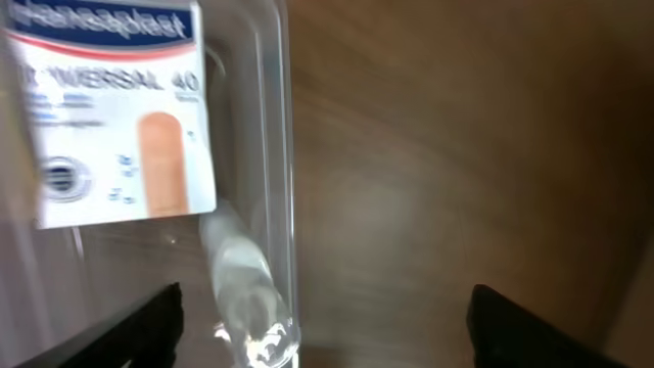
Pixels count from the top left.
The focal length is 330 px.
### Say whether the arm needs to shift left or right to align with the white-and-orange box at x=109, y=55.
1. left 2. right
1

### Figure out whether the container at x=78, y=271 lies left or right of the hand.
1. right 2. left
2

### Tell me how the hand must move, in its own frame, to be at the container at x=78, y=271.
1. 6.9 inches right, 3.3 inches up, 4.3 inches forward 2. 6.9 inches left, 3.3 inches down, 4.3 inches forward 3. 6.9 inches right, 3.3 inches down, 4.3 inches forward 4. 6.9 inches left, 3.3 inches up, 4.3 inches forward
2

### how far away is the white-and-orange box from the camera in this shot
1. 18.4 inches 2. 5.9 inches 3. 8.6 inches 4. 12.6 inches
2

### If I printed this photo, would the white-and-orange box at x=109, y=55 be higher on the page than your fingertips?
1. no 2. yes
2

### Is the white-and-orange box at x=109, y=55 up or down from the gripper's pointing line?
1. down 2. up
2

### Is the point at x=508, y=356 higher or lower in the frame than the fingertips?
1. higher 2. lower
2

